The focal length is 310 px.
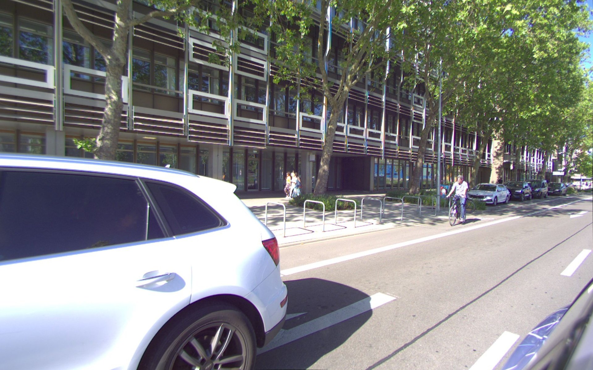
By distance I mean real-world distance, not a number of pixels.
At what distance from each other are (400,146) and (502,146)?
89.1ft

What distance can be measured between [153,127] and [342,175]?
735 inches

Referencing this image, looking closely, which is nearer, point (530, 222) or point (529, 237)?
point (529, 237)

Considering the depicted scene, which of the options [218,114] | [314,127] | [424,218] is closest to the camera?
[424,218]

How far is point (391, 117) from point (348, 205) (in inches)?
704

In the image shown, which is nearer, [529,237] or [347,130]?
[529,237]

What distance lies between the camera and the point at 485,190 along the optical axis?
20.8 meters

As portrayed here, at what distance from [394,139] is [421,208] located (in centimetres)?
1302

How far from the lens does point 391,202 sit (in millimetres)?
18609

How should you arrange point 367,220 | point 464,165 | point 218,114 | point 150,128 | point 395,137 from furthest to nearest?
point 464,165 > point 395,137 > point 218,114 > point 150,128 > point 367,220

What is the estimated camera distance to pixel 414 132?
3229cm

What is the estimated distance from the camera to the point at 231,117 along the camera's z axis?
1668 centimetres

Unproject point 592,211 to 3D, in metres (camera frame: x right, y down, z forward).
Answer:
(15.80, 1.50, 16.14)

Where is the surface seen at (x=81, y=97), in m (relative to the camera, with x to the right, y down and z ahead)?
(-8.46, -3.23, 12.31)

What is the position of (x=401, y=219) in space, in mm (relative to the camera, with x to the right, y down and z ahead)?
(4231, 1422, 11919)

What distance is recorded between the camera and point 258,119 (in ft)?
58.8

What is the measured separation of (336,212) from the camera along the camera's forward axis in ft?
42.6

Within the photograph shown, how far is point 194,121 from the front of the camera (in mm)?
15547

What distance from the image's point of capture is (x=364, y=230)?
9.36m

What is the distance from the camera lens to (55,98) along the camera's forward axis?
11.8 meters

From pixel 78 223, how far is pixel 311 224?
779 centimetres

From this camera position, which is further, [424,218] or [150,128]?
[150,128]

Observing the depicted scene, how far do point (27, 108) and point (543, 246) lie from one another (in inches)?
650
